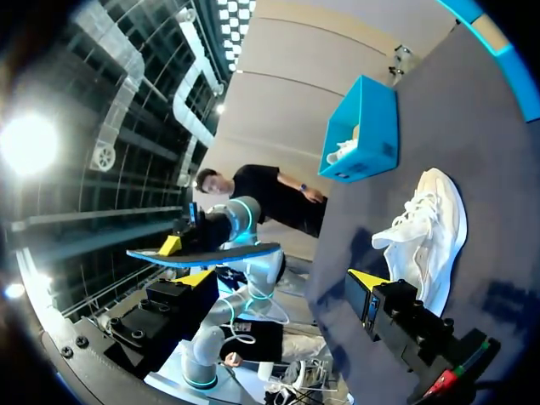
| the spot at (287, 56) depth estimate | 1.5 m |
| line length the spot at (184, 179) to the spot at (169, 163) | 0.8 m |
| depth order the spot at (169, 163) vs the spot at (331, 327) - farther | the spot at (169, 163) |
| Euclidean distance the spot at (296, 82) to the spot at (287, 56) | 0.4 m |
